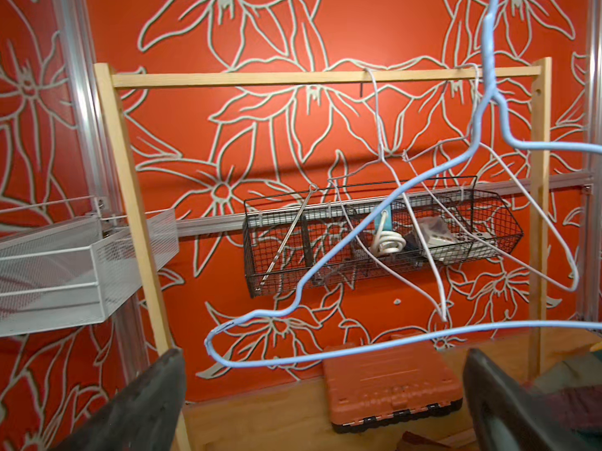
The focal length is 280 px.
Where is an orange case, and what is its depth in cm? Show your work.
Pixel: (399, 384)
Edge pixels: (327, 398), (454, 374)
Apparent size = sqrt((454 - 327)^2 + (398 - 374)^2) = 129 px
True size: about 26.2 cm
Depth = focal length * true size / apparent size = 280 * 26.2 / 129 = 56.9 cm
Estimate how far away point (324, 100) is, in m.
0.63
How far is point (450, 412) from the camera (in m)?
0.55
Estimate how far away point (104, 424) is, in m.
0.06
